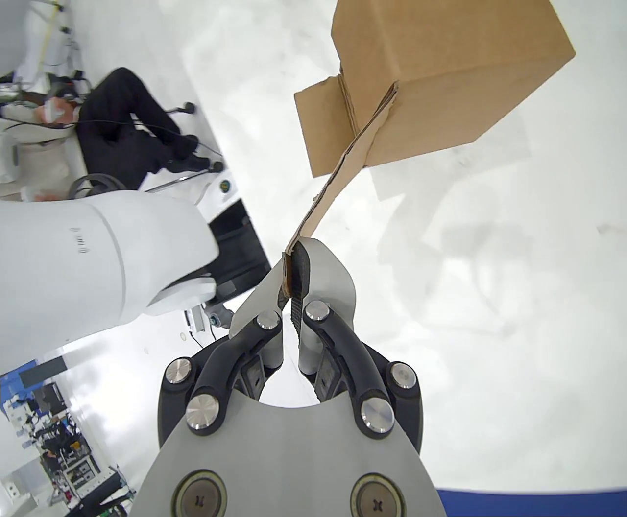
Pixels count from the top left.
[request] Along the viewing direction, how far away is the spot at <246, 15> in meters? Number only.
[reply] 0.316
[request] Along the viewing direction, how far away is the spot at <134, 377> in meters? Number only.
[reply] 2.421
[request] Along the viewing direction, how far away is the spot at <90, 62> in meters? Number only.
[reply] 1.718
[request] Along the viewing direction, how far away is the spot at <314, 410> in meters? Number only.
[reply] 0.059
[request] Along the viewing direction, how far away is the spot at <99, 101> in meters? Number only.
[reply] 0.804
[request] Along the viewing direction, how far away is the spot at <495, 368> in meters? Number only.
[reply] 0.245
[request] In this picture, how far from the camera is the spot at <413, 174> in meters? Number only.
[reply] 0.253
